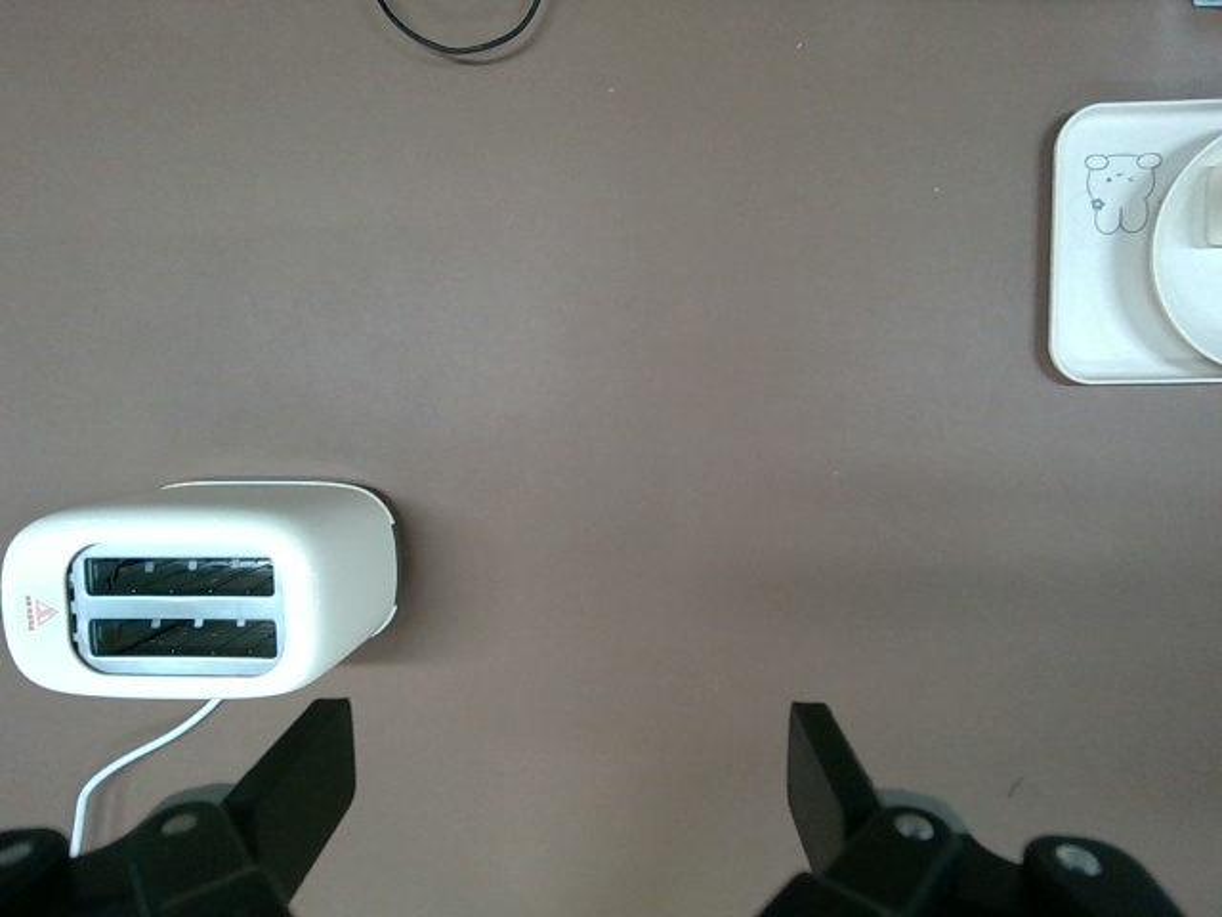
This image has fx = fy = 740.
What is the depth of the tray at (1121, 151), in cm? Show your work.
Actual size ≈ 22.2 cm
Edges: (1135, 104), (1135, 383)
Apparent size = 383 - 104 = 279 px
Depth = focal length × actual size / apparent size = 740 × 22.2 / 279 = 58.9 cm
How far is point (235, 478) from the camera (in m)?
0.638
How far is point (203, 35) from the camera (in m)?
0.608
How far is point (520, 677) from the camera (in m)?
0.644
